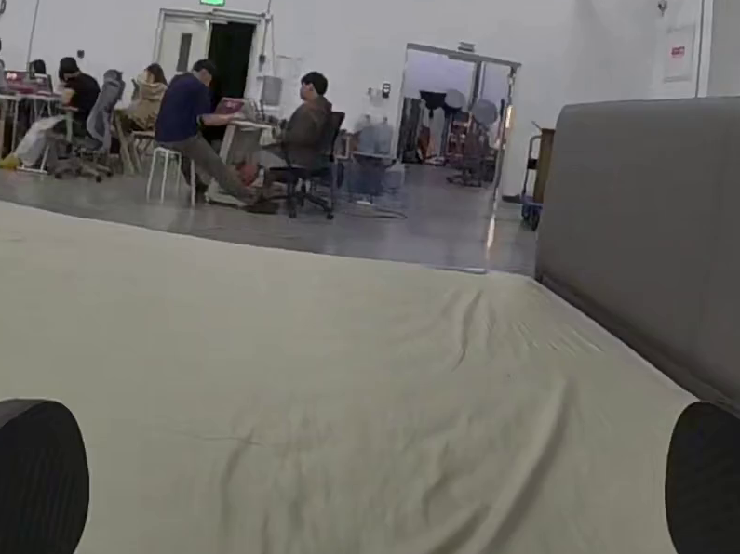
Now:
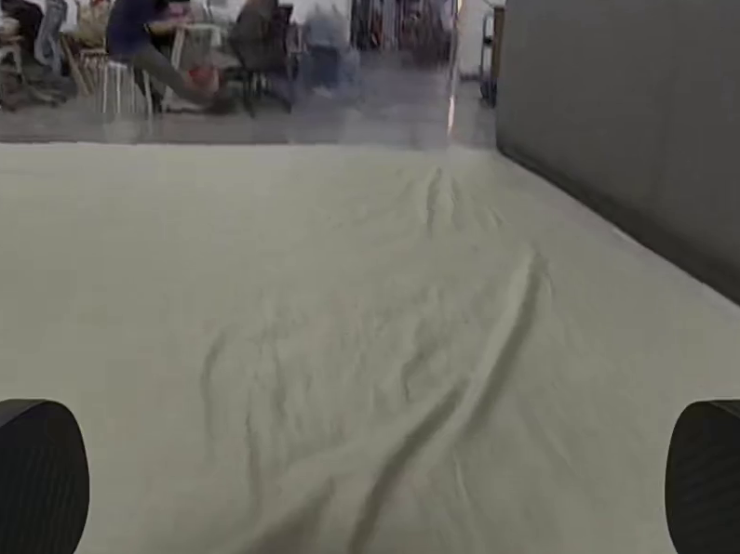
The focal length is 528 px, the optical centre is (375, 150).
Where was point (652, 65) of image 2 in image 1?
[695, 200]
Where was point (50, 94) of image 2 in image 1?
[97, 168]
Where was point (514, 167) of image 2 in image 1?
[552, 297]
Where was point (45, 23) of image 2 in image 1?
[100, 99]
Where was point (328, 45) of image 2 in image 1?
[374, 155]
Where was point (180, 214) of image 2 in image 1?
[215, 309]
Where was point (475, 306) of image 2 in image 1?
[502, 433]
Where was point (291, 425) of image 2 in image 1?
[308, 533]
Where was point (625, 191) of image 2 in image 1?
[661, 325]
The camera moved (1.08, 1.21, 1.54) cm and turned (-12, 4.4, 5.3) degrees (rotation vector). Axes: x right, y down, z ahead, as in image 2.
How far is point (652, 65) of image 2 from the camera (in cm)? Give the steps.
In image 1: (695, 200)
Lens distortion: too large to triangulate
Estimated depth: about 84.5 cm
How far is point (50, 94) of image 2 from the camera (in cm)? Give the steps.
In image 1: (97, 168)
Lens distortion: too large to triangulate
Estimated depth: about 431.9 cm
